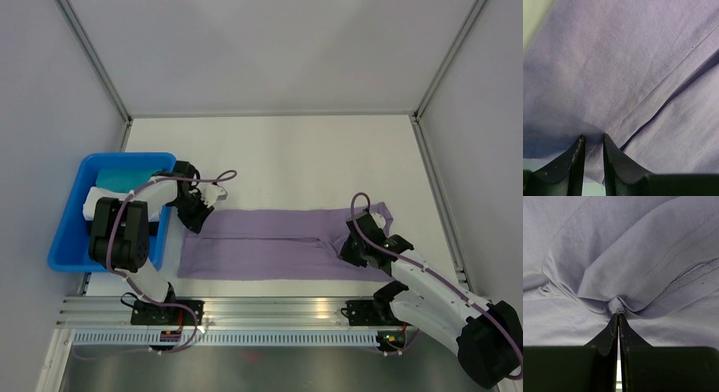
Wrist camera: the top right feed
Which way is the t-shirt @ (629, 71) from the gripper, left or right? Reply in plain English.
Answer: The t-shirt @ (629, 71) is positioned to the gripper's right.
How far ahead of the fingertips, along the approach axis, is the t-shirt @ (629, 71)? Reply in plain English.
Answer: In the gripper's forward direction, the gap from the tips to the t-shirt @ (629, 71) measures 1.9 cm.
